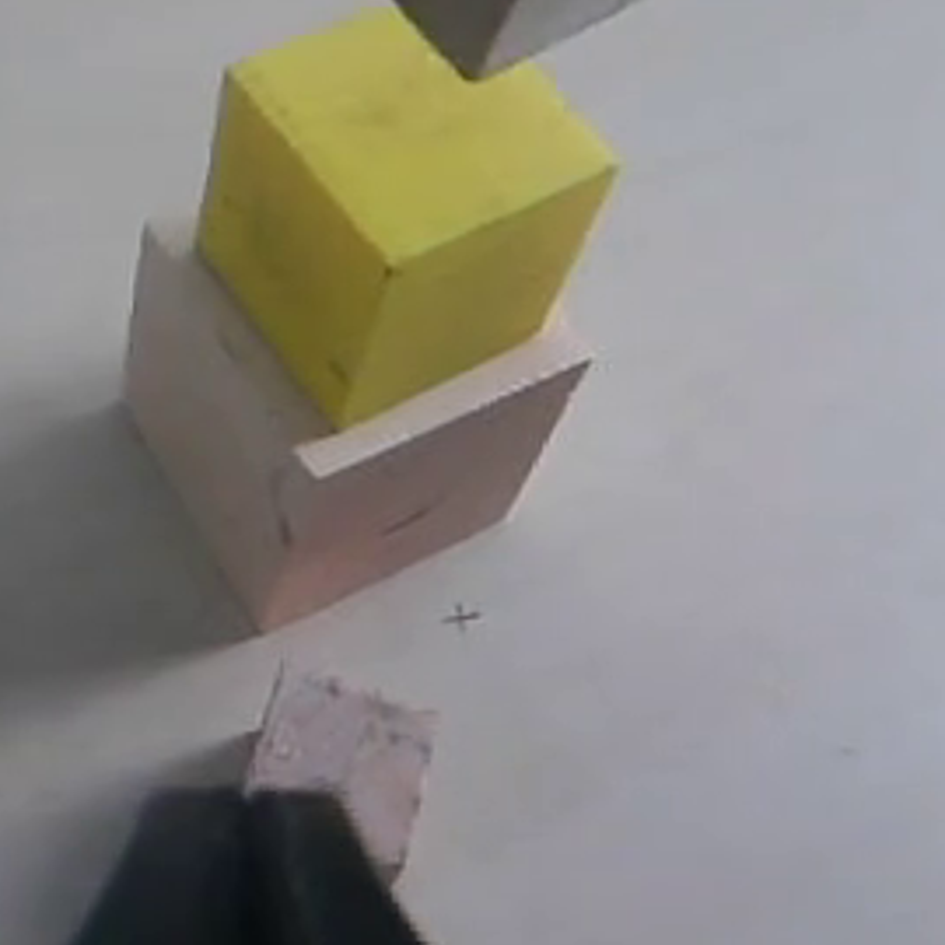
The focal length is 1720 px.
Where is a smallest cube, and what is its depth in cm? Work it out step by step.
Location: (344, 761)
Edge pixels: (258, 739), (422, 800)
Apparent span = √((422 - 258)² + (800 - 739)²) = 175 px
Real span ≈ 3.9 cm
Distance = focal length · real span / apparent span = 1720 · 3.9 / 175 = 38.3 cm
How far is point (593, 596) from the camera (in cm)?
46.2
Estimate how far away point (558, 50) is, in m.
0.567
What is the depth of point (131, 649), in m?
0.437
